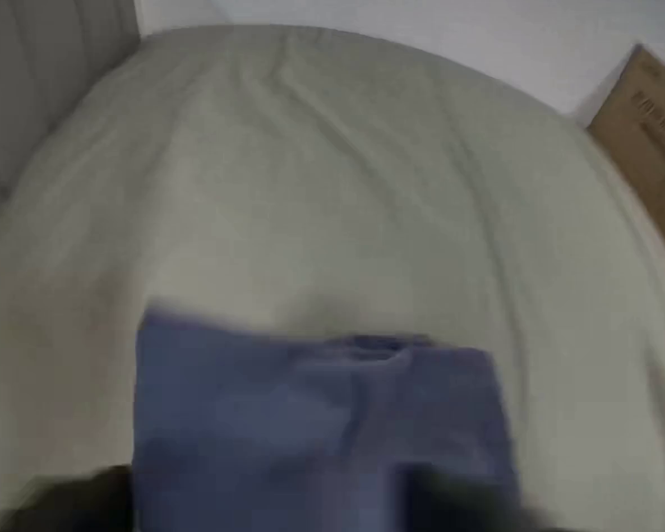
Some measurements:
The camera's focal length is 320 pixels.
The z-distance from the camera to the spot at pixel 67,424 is 141 millimetres.
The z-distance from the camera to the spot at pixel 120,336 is 184 millimetres.
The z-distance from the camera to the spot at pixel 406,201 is 309 millimetres.
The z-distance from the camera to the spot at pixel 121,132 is 322 millimetres.
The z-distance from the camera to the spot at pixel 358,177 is 316 millimetres.
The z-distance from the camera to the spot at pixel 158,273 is 218 millimetres.
